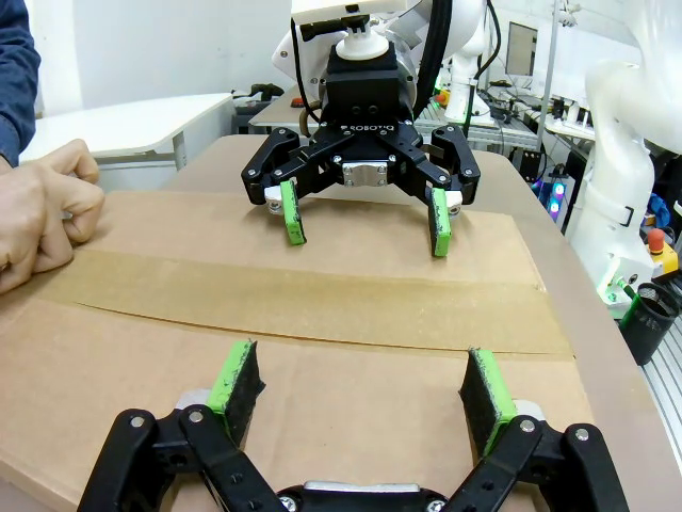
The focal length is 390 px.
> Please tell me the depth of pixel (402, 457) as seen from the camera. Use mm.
The depth is 119 mm.
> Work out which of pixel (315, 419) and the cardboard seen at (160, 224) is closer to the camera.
I'd say pixel (315, 419).
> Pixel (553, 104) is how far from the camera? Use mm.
Close to 1512 mm.
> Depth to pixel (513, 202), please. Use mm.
The depth is 541 mm.
